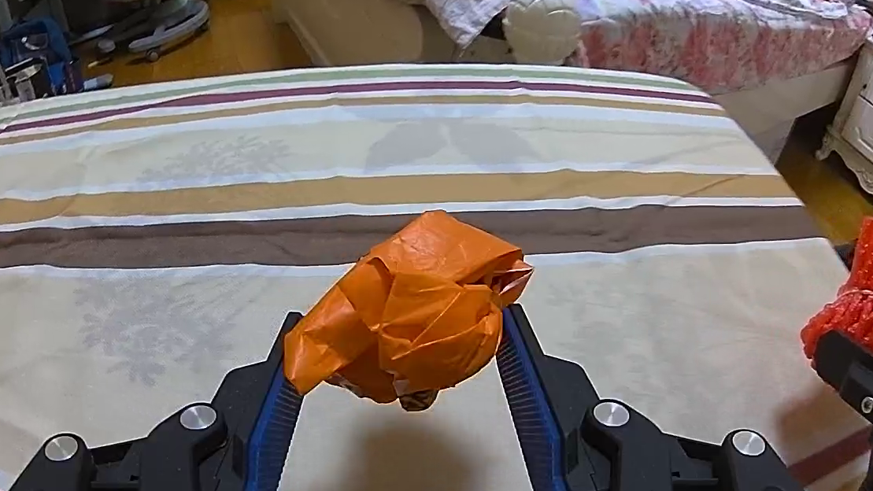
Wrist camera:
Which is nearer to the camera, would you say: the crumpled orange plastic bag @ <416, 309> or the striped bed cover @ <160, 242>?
the crumpled orange plastic bag
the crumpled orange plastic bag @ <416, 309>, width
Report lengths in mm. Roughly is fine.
about 34 mm
